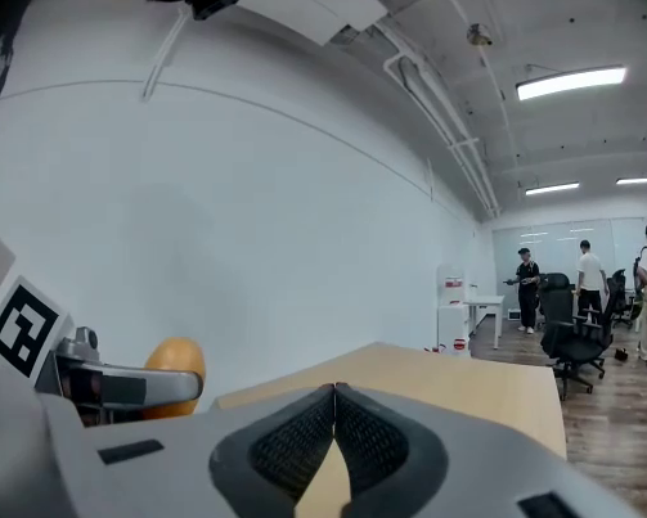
### Please report the distance between the lens and the surface at column 427, row 279. Answer in meters.
Around 1.69 m

### Depth estimate for the surface at column 471, row 234, please. Answer in meters.
Around 3.16 m

### How far away from the viewer does the surface at column 445, row 387 sit, in meters?
Around 0.52 m

### Depth estimate for the surface at column 355, row 360, please. Answer in meters.
Around 0.88 m

